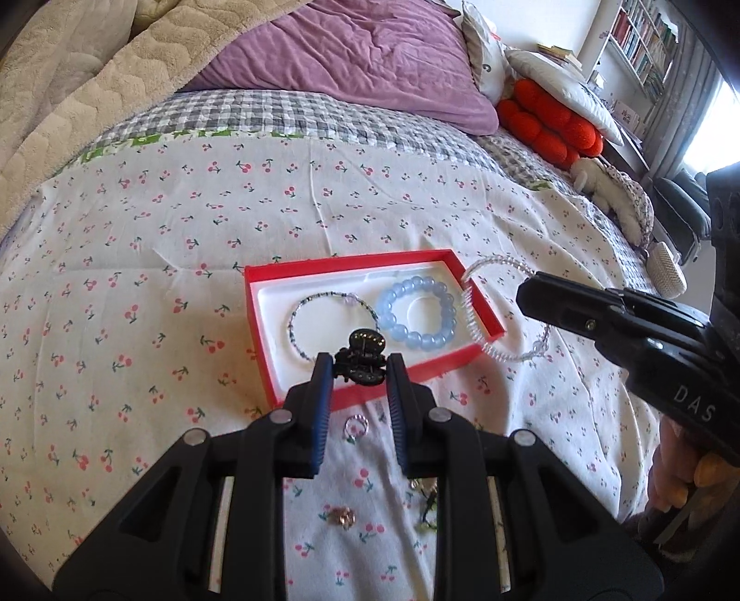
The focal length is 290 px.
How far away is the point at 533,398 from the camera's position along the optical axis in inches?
9.08

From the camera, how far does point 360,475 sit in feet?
0.540

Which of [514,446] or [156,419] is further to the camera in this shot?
[156,419]

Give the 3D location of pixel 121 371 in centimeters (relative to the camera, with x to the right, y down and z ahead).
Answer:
(-17.1, 5.7, 14.7)

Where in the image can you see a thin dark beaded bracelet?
(296,333)

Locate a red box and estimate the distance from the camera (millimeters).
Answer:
(477, 296), 225 millimeters

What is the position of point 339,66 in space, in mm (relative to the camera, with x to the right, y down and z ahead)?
(-38, -464, 451)

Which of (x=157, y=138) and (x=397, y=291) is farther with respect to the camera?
(x=157, y=138)

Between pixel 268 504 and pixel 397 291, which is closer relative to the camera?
pixel 268 504

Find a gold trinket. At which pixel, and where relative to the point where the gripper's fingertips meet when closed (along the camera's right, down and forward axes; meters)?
[342, 516], offset (-0.010, 0.113, 0.014)

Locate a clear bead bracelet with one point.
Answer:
(472, 319)

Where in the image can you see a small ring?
(355, 426)

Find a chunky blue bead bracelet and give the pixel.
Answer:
(416, 315)

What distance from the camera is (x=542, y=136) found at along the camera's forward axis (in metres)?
0.662

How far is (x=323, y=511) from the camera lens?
0.472 feet

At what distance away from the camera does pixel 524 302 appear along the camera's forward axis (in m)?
0.113

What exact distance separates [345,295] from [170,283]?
145mm

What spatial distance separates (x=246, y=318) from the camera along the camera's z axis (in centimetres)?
21.0

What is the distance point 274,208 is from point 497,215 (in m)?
0.344

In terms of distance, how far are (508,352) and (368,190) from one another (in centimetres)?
25.5

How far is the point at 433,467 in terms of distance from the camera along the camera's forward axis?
2.56 inches

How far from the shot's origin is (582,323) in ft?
0.290

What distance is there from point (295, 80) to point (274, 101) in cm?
12.8
